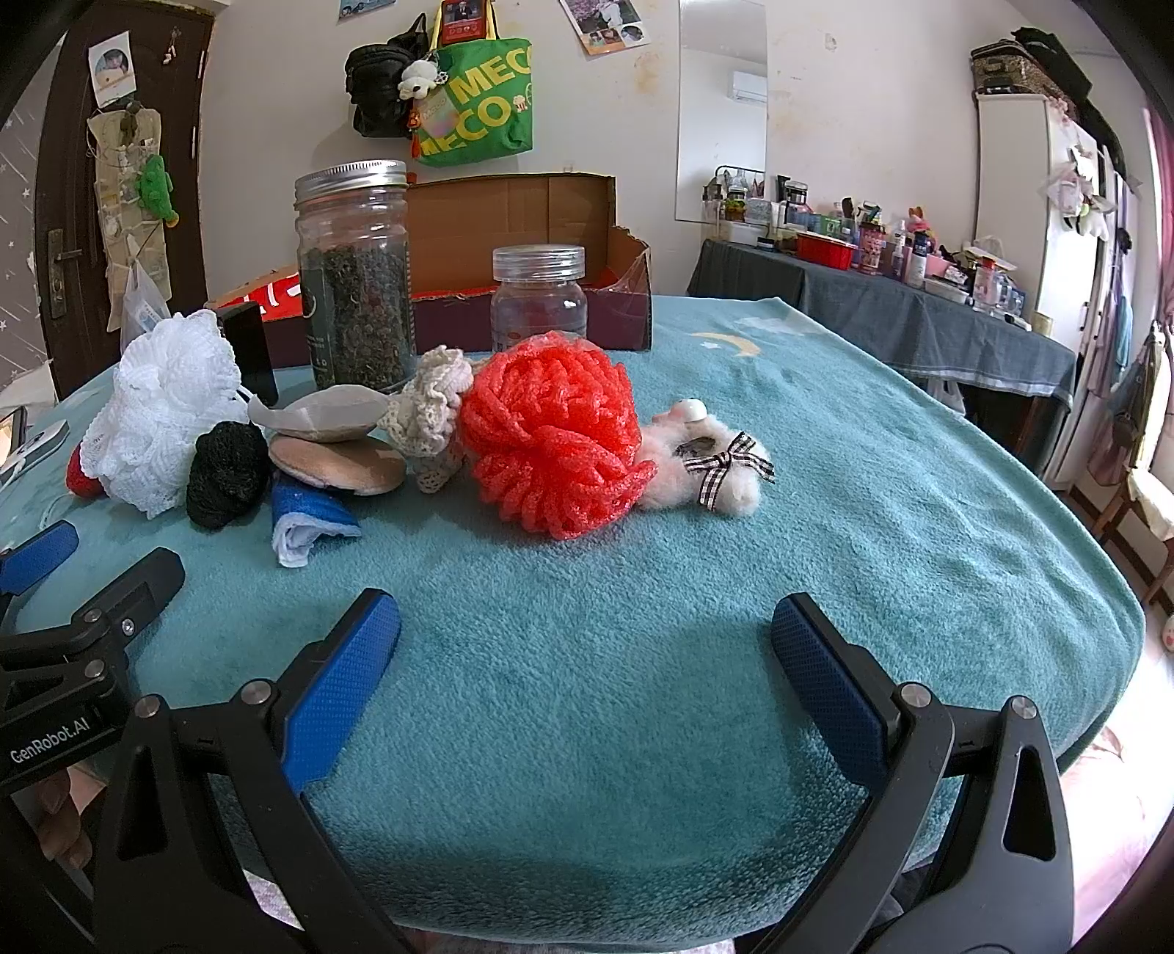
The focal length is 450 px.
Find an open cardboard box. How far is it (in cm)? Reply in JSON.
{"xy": [529, 235], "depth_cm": 48.2}
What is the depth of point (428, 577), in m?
0.12
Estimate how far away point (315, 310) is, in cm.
17.7
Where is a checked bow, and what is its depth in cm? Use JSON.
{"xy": [705, 463], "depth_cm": 15.1}
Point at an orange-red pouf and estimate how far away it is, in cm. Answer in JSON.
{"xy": [551, 434], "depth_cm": 12.1}
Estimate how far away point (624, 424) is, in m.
0.13
